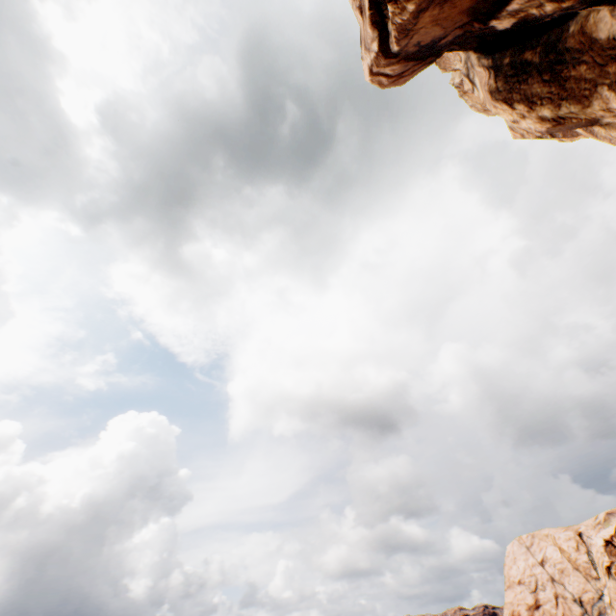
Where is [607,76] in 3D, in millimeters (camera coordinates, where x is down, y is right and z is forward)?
(-3740, 4844, 4977)

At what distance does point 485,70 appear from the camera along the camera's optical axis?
691 centimetres

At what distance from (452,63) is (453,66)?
6.7 inches

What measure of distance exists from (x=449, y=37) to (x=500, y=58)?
51.6 inches

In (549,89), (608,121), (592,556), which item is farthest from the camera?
(592,556)

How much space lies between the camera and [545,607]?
68.5m

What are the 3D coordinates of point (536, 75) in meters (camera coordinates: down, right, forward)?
(-4.42, 4.35, 5.86)

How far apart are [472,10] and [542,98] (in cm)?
208

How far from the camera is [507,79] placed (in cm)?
634

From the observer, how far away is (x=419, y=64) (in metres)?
6.86

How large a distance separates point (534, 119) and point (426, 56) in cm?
261

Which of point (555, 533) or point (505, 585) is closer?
point (555, 533)

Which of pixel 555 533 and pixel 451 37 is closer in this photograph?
pixel 451 37

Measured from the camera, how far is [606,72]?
4977 millimetres

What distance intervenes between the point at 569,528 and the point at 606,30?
10401cm

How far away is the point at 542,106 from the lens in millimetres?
5938

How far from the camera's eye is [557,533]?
7175 centimetres

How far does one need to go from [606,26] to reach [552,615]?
106m

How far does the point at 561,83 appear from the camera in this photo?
18.1ft

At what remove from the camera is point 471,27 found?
572 cm

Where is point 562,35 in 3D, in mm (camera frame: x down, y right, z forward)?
(-4783, 4462, 5398)

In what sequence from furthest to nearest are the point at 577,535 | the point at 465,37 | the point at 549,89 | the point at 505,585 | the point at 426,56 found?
the point at 505,585 → the point at 577,535 → the point at 426,56 → the point at 465,37 → the point at 549,89

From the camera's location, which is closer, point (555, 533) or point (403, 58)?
point (403, 58)
